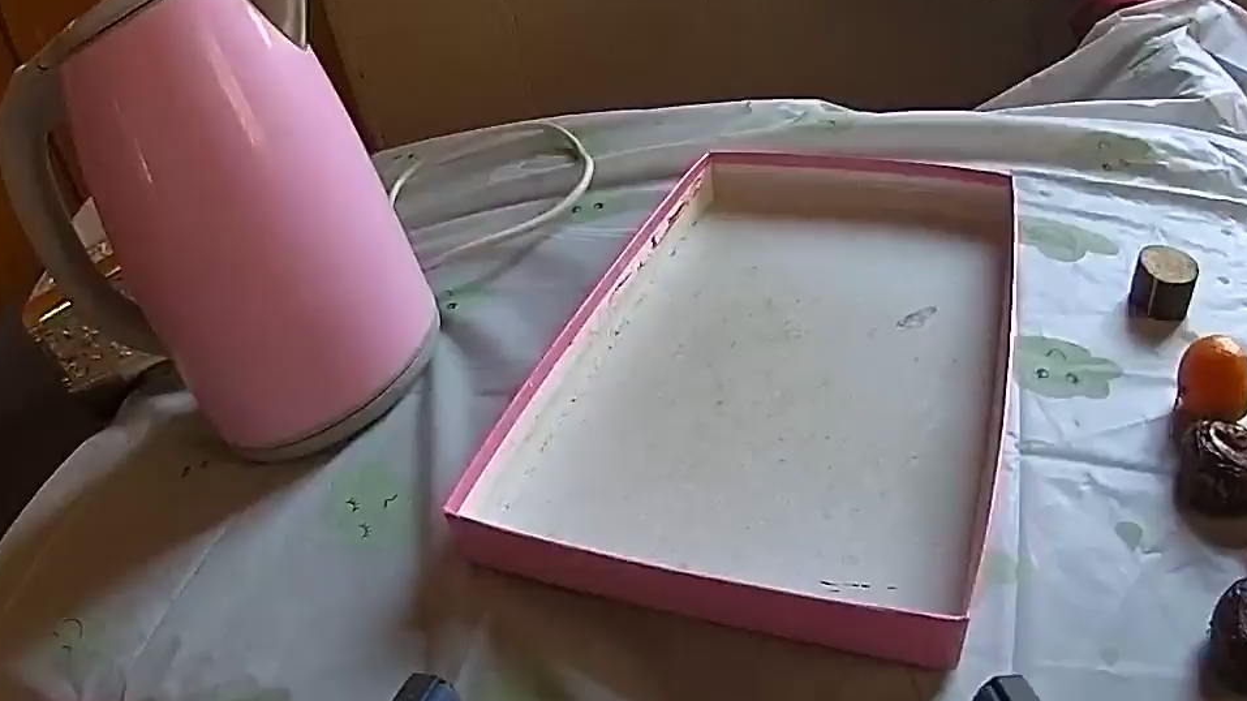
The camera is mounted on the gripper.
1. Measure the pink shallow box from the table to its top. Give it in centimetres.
approx. 3.5 cm
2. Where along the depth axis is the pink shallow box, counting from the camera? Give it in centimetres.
approx. 34.0 cm
